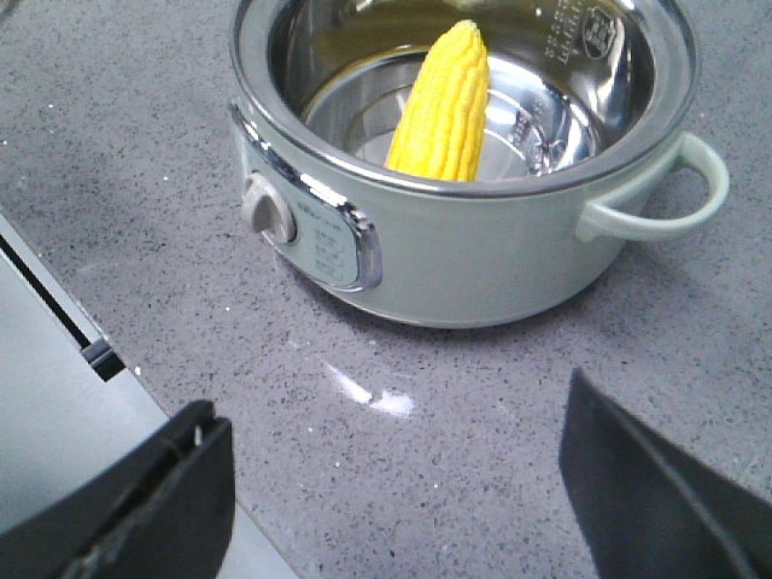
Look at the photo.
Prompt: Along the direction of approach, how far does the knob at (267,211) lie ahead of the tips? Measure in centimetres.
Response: Estimated 19.4 centimetres.

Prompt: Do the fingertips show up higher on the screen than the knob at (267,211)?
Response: No.

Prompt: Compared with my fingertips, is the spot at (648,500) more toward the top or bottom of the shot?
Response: The spot at (648,500) is nearer the bottom of the shot than the fingertips.

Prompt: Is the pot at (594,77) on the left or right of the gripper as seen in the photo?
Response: Right, that's it.

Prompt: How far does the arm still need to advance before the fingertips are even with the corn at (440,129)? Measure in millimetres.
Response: About 231 millimetres.

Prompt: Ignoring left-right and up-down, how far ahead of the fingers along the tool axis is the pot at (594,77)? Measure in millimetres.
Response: About 285 millimetres along the axis.

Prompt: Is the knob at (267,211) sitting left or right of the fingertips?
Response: Looks like left.

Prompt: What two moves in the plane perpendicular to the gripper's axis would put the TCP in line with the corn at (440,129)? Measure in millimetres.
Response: Move 27 millimetres right and 32 millimetres up.

